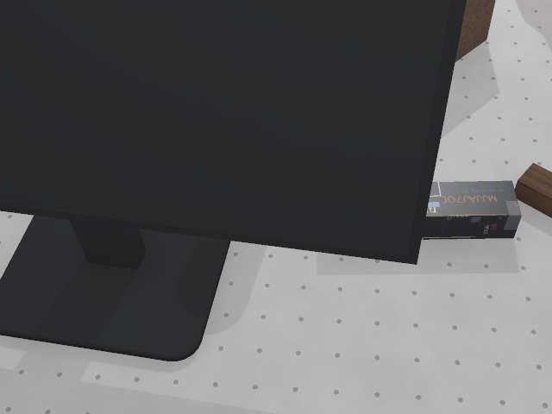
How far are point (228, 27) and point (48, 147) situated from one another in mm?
213

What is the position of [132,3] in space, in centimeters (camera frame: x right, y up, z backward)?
(-9.2, 13.0, -45.6)

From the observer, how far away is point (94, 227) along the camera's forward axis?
2.228 ft

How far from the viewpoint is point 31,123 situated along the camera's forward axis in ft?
1.853

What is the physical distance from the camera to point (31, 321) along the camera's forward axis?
0.689m

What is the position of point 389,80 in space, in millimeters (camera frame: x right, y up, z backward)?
(74, 83, -463)

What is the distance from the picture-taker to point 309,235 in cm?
60.7

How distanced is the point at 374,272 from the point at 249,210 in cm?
18.5

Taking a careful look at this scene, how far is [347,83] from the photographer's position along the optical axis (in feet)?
1.547

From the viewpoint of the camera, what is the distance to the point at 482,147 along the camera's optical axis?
825mm

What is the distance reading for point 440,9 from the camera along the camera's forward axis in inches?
16.37

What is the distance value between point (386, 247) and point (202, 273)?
0.680 ft

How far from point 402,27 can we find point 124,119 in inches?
8.87

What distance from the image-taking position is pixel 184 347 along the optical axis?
664mm

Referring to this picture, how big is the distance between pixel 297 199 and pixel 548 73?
1.624 ft

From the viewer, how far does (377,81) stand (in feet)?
1.527

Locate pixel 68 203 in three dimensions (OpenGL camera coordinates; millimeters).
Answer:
(-186, 3, -639)

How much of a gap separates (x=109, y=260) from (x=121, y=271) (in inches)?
0.63
